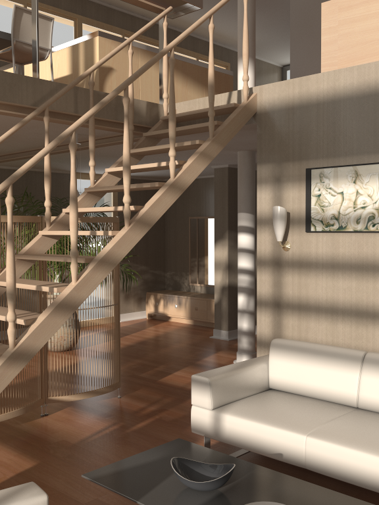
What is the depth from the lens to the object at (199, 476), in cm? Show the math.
Edge pixels: (170, 463), (233, 470)
Real size across the line of sight ≈ 30.1 cm
Size in the image = sqrt((233 - 170)^2 + (470 - 463)^2) = 63 px
Focal length ≈ 580 px
Distance = focal length * real size / size in the image = 580 * 30.1 / 63 = 277.1 cm
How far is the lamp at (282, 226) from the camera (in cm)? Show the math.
Edge pixels: (280, 206), (283, 250)
Real size across the line of sight ≈ 34.3 cm
Size in the image = sqrt((283 - 280)^2 + (250 - 206)^2) = 44 px
Distance = focal length * real size / size in the image = 580 * 34.3 / 44 = 452.1 cm
